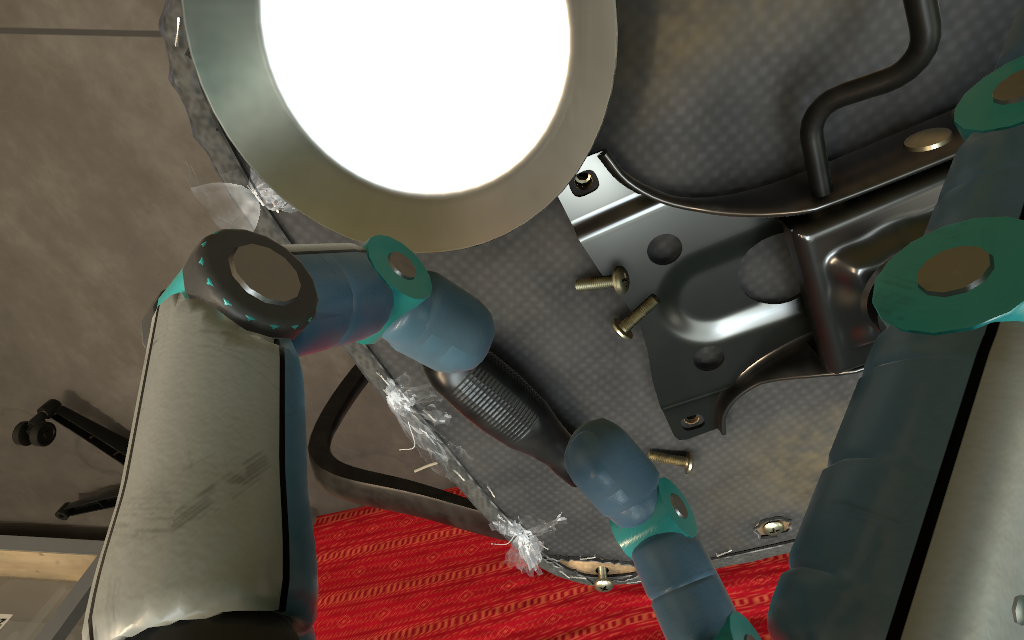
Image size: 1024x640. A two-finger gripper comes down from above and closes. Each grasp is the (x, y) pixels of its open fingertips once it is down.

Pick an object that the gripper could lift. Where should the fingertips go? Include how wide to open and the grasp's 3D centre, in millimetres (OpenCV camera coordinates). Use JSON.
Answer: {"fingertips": [[480, 505], [560, 565]], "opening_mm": 79, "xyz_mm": [7, 143, 372]}

